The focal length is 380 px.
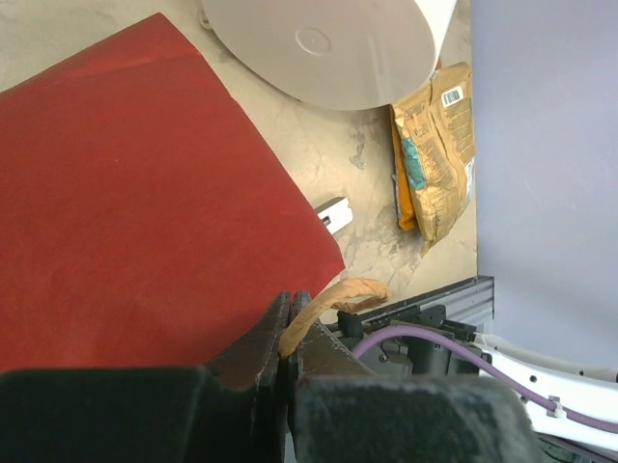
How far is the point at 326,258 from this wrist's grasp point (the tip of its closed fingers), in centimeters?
12.6

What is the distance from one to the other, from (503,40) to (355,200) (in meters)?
0.517

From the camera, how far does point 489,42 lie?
2.623ft

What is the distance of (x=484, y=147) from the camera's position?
83.4 cm

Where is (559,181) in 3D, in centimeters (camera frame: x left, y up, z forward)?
(-48.0, 10.4, 72.7)

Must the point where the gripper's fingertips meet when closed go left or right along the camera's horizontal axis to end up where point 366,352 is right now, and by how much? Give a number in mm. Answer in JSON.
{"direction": "right", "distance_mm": 49}

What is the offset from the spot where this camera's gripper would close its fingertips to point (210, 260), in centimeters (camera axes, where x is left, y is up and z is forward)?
(5.8, 0.8, 9.4)

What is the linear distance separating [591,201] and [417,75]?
53.6cm

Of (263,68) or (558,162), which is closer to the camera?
(263,68)

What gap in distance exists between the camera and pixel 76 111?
24.4 centimetres

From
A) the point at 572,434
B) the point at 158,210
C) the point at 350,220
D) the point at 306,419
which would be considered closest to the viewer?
the point at 306,419

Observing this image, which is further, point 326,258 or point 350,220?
point 350,220

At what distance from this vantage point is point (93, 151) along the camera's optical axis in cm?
24.2

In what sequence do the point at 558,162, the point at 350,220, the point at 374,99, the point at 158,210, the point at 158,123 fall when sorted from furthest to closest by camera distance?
the point at 558,162 → the point at 350,220 → the point at 374,99 → the point at 158,123 → the point at 158,210

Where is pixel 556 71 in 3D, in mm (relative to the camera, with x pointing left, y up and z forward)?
(-465, 312, 710)

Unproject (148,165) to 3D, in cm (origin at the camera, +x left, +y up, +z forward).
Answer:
(11.1, 4.7, 25.1)

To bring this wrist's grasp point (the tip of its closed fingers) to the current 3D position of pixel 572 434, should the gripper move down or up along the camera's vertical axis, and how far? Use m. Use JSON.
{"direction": "down", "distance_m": 0.131}

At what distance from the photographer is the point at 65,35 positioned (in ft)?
1.155

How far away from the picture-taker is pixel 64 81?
0.244 m

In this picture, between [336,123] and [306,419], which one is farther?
[336,123]

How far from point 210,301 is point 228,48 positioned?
347 millimetres

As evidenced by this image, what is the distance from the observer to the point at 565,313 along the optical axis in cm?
74.5

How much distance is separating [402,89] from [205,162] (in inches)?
9.22

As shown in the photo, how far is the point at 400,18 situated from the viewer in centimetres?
30.6

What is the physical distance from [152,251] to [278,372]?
0.184 meters

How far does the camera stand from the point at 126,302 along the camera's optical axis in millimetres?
213

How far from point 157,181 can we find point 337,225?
31.8 centimetres
